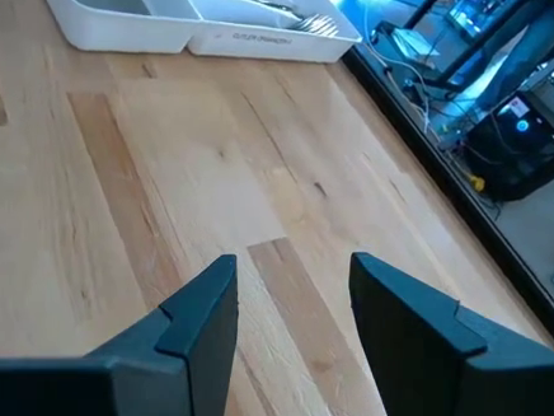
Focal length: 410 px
**The spot at 499,93 is how far from the camera?**
284.7 cm

**How far is the spot at 473,115 from where the picture was taken?**
284.9 cm

**From where this photo was taken, how far away is the spot at 215,319?**
7.1 cm

**Work out whether the spot at 80,312 or the spot at 163,4 is the more distant one.**
the spot at 163,4

**Determine whether the spot at 337,48 is positioned at a distance of less than 20 cm from the camera.**
no

**Determine whether the spot at 211,144 is located at a distance greater than 50 cm from the camera.**
no

